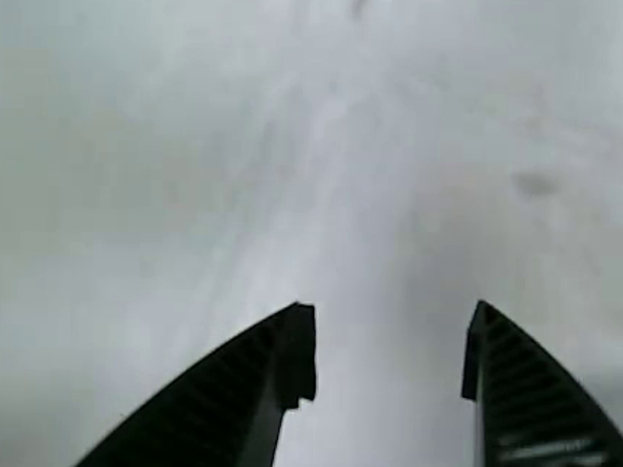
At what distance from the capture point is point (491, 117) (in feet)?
0.651

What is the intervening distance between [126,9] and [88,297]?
0.297 feet

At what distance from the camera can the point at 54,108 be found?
0.207 meters

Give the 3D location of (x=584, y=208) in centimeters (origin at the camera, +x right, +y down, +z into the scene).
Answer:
(8.3, -0.8, 19.4)

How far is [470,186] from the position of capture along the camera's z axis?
19.7cm

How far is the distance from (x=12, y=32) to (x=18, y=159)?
0.041m

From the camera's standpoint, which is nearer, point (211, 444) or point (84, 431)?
point (211, 444)

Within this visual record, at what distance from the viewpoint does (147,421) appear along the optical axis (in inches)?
3.92

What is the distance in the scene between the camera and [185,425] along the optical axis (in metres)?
0.099

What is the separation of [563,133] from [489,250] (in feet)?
0.141

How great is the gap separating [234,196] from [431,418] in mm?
89

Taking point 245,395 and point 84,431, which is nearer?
point 245,395

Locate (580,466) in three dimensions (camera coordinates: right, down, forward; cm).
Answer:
(3.6, 3.1, 8.6)

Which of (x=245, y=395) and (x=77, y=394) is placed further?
(x=77, y=394)

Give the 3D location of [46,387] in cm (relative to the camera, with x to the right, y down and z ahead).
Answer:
(-7.8, 4.6, 19.9)

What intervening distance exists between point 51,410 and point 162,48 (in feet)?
0.376

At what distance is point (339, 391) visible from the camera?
0.193 meters

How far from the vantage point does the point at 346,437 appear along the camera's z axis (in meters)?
0.192

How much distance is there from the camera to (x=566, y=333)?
0.191 m

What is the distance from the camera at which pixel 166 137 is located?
0.204m

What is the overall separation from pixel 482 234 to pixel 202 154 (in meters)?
0.089
